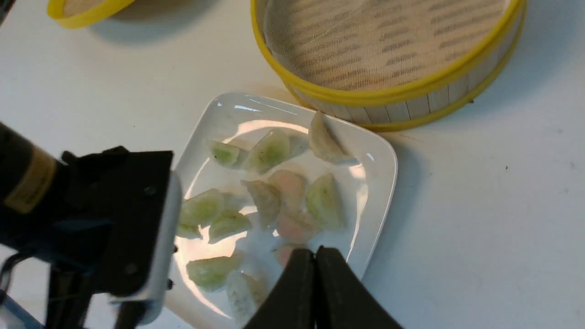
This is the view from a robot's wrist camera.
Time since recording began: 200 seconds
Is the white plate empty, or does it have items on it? It has items on it
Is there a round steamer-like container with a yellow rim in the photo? Yes, there is a round steamer-like container with a yellow rim.
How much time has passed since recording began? 200 seconds have passed since recording began.
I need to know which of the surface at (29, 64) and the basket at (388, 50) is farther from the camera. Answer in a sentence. The surface at (29, 64) is the farther one.
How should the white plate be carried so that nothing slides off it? Keep it level and steady
